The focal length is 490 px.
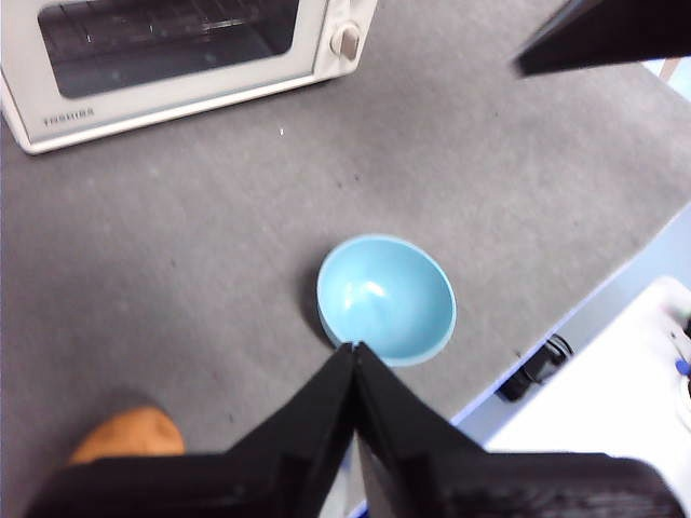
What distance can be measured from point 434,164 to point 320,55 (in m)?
0.177

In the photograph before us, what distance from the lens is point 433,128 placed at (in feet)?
2.001

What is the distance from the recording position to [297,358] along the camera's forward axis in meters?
0.417

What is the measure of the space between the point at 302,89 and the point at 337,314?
0.974 ft

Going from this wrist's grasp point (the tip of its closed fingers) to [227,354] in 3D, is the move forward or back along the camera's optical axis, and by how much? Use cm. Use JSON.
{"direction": "forward", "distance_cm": 28.0}

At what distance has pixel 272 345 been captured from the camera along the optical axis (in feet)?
1.369

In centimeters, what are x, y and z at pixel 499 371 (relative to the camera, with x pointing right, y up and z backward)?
(13.7, -10.5, -46.1)

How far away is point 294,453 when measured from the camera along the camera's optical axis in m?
0.078

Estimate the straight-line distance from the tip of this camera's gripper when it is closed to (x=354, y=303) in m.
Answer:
0.328

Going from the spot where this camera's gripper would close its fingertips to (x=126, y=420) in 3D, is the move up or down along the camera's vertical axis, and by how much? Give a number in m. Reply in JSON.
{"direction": "down", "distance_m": 0.077}

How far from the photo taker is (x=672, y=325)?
0.547 metres

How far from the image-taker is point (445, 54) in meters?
0.695

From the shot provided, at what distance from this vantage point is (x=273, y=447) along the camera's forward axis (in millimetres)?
80

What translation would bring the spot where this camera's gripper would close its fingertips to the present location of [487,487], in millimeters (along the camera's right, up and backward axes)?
(13, 5, 71)

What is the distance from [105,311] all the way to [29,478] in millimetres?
127

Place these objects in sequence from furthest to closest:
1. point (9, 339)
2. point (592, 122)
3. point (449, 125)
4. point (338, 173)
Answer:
point (592, 122), point (449, 125), point (338, 173), point (9, 339)

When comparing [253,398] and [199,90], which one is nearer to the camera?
[253,398]

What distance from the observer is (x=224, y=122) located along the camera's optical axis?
52.9 cm

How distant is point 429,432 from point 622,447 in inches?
18.24

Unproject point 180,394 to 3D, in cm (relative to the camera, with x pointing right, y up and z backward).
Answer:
(-13.3, -10.4, -37.8)

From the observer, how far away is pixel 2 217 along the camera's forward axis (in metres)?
0.414

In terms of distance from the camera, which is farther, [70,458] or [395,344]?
[395,344]

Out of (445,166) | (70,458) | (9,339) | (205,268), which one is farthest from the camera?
(445,166)

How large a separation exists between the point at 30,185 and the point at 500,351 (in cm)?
45.5

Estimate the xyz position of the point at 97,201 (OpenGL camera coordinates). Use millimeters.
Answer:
(-230, 53, -444)
